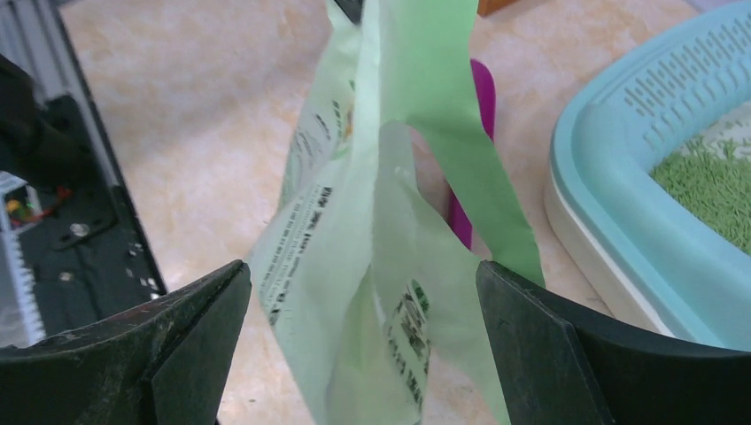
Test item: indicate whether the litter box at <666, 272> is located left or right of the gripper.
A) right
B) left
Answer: A)
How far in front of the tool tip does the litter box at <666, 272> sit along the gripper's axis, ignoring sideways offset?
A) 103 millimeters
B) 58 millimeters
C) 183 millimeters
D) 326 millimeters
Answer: B)
